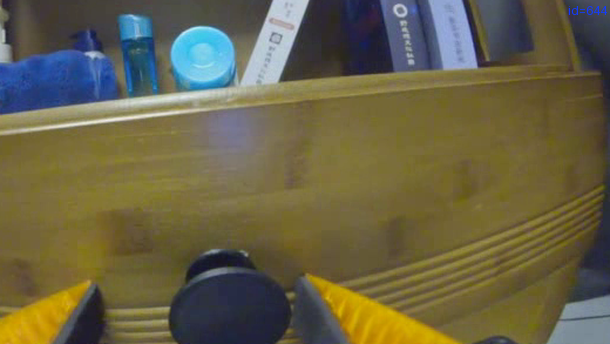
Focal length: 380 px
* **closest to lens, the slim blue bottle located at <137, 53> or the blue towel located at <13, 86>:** The blue towel
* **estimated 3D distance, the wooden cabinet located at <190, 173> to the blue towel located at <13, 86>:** 19.1 centimetres
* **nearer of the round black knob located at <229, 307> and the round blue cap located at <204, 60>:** The round black knob
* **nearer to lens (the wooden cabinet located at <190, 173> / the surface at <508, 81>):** The wooden cabinet located at <190, 173>
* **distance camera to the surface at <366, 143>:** 17.2 centimetres
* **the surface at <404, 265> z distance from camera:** 18.8 centimetres
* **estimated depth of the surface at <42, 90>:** 23.2 centimetres
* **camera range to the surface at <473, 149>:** 19.3 centimetres
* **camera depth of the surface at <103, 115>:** 14.1 centimetres
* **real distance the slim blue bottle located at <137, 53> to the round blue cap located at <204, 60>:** 28.3 centimetres
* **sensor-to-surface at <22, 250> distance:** 13.5 centimetres
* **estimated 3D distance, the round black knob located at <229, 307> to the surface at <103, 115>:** 10.2 centimetres
